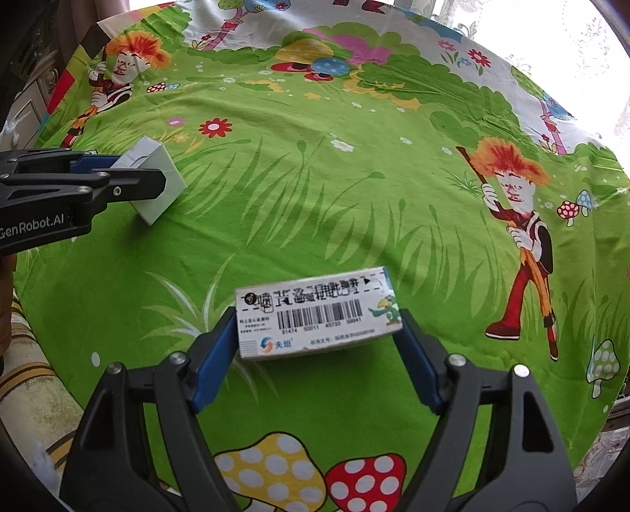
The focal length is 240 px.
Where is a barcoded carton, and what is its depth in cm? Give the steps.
Location: (317, 312)
Endpoints: (311, 277), (323, 350)
Size in pixels = sqrt((323 - 311)^2 + (350 - 277)^2) = 74 px
Physical size ≈ 3.3 cm
Depth = focal length * physical size / size in pixels = 240 * 3.3 / 74 = 10.7 cm
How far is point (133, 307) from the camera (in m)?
0.117
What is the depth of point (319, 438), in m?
0.097
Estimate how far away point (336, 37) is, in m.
0.283
